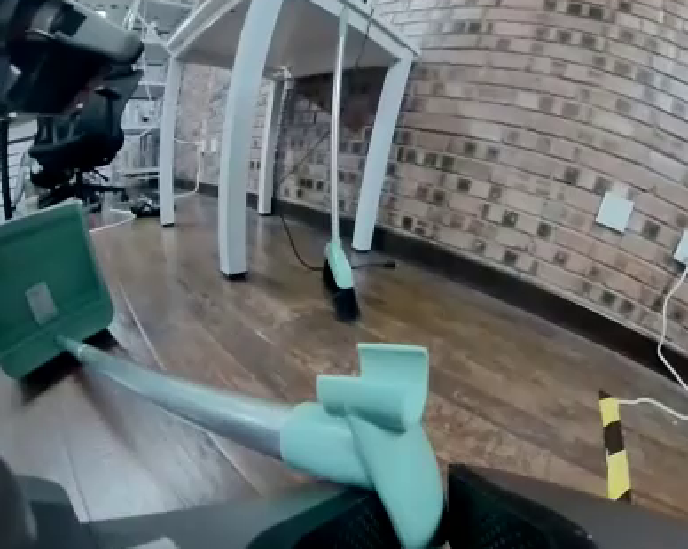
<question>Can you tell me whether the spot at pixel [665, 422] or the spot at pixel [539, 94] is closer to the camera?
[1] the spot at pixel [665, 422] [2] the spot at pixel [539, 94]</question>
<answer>1</answer>
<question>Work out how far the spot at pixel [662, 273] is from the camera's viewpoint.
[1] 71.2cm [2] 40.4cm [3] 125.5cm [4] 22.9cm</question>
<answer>2</answer>
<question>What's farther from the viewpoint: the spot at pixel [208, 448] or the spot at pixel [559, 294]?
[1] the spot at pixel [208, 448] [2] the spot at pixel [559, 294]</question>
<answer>2</answer>
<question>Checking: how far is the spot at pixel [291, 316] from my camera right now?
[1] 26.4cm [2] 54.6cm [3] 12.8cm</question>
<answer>2</answer>
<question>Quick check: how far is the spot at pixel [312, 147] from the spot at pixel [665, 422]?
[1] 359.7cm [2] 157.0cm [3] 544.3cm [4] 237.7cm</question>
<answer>2</answer>
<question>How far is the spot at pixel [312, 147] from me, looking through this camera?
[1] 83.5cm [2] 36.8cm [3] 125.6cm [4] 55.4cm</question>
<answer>3</answer>
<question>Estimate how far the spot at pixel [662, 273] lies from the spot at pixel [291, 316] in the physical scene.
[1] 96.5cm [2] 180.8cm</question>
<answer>1</answer>
